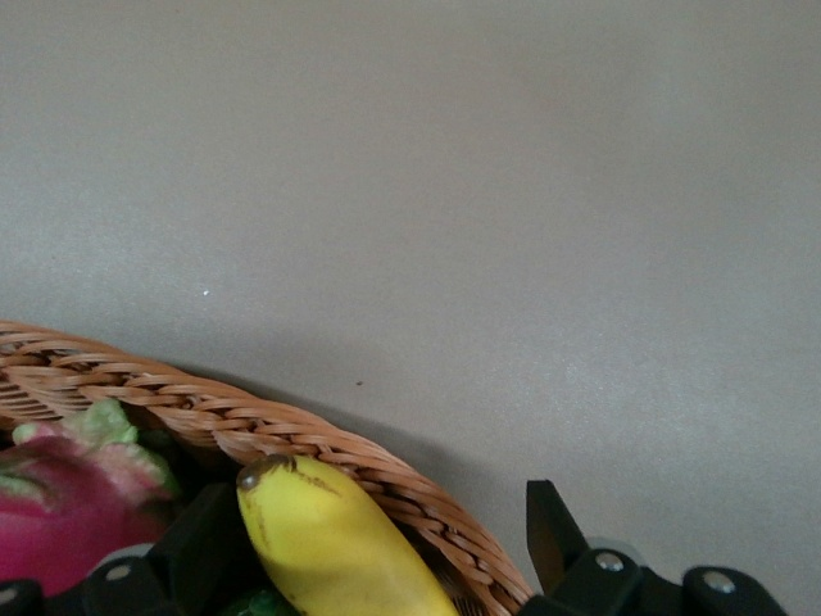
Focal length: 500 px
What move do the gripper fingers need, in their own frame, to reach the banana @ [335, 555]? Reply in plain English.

0.4 in left, 0.1 in down and 1.3 in back, gripper frame.

